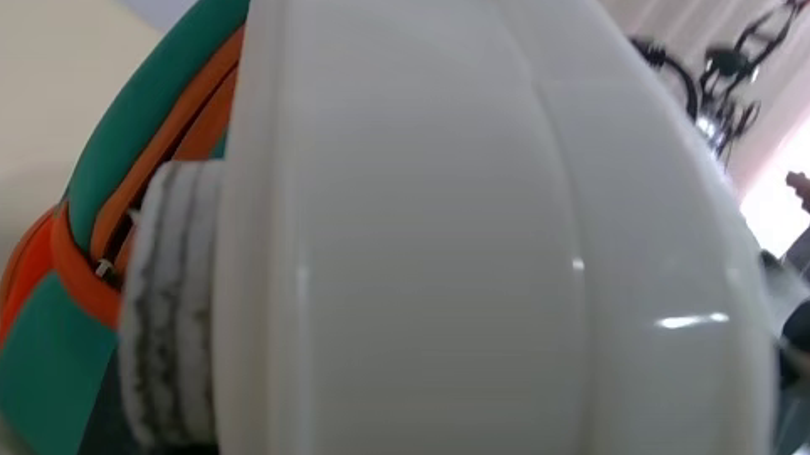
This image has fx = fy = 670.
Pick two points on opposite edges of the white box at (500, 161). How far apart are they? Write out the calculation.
Actual size ≈ 5.0 cm
Edge pixels: (227, 161), (715, 161)
Size in pixels = 715 − 227 = 488 px
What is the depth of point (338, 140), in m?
0.064
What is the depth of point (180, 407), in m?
0.062
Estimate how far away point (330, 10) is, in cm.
7.5
